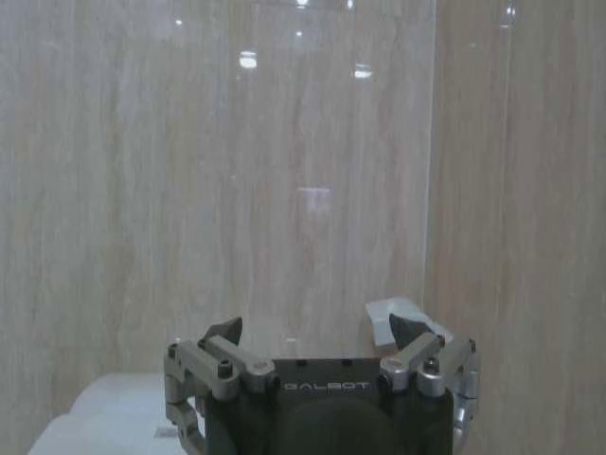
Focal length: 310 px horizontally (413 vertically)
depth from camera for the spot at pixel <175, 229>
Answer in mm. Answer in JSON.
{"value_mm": 675}
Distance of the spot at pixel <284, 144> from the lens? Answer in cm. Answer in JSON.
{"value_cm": 69.4}
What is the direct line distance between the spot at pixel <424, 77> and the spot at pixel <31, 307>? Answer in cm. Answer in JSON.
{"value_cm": 96.0}
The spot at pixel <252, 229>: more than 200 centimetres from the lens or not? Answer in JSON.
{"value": false}
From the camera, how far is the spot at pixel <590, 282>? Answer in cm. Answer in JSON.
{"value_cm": 31.0}
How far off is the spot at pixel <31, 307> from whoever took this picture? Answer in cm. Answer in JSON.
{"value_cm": 65.8}
